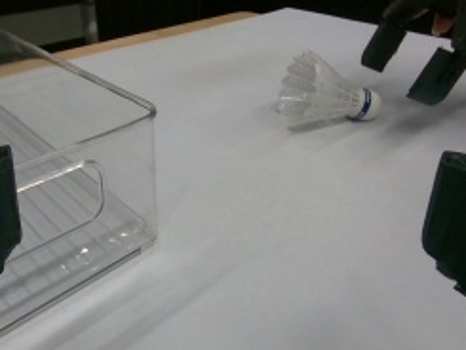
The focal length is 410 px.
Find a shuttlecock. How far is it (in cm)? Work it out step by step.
Position in the image: (320, 92)
Endpoints: (324, 60), (330, 118)
Span in the image = √((330 − 324)² + (118 − 60)²) = 58 px
Actual span ≈ 4.7 cm
Depth = focal length × actual span ÷ span in the image = 410 × 4.7 ÷ 58 = 33.2 cm
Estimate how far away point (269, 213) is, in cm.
24.6
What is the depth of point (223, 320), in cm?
18.3
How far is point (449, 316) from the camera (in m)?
0.184
